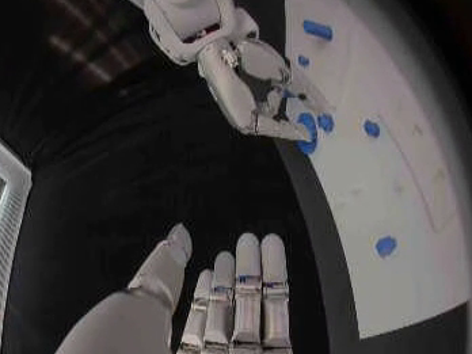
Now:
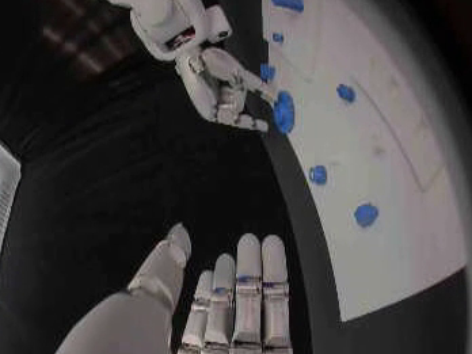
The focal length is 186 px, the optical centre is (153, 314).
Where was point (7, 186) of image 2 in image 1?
[18, 194]
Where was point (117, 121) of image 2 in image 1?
[128, 130]
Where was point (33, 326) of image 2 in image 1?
[46, 335]
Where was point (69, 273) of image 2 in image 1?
[84, 283]
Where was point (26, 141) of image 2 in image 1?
[36, 149]
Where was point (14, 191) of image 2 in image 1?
[25, 199]
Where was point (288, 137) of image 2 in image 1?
[309, 159]
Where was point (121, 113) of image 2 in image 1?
[132, 122]
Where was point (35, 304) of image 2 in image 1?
[48, 313]
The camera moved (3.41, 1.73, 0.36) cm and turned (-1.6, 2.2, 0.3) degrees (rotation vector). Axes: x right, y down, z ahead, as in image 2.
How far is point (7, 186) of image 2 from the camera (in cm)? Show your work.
Match in image 1: (18, 194)
Lens distortion: too large to triangulate
Depth ~ 124.7 cm
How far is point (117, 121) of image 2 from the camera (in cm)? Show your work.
Match in image 1: (128, 130)
Lens distortion: too large to triangulate
Depth ~ 95.7 cm
